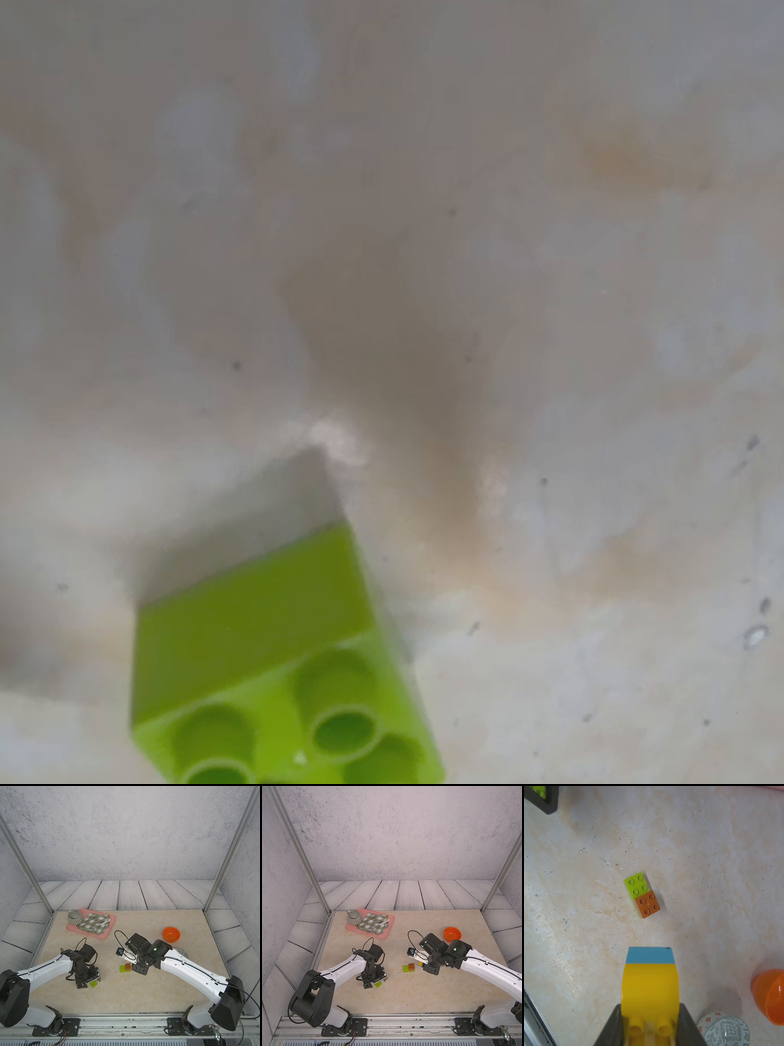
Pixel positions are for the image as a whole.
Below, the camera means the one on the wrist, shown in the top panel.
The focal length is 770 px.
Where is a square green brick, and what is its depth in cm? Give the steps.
Location: (282, 722)
Edge pixels: (155, 764), (399, 662)
Size in the image = √((399 - 155)² + (764 - 662)²) = 264 px
True size ≈ 3.1 cm
Depth = focal length · true size / size in the image = 770 · 3.1 / 264 = 9.0 cm
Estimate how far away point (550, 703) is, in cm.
12.6
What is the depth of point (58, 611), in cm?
10.0
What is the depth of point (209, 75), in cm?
7.0
